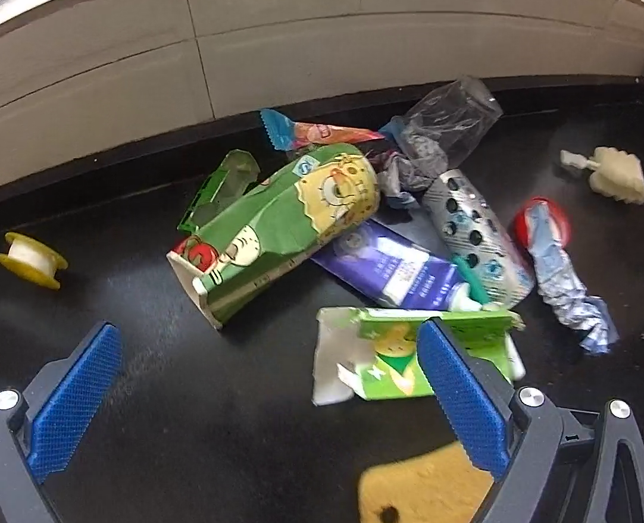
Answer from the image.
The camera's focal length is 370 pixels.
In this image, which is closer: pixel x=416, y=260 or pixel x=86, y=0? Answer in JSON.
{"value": "pixel x=86, y=0"}
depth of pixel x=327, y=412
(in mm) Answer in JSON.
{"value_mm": 214}
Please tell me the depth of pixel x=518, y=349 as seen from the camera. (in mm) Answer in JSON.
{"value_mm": 237}
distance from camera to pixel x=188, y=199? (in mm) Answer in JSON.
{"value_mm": 269}
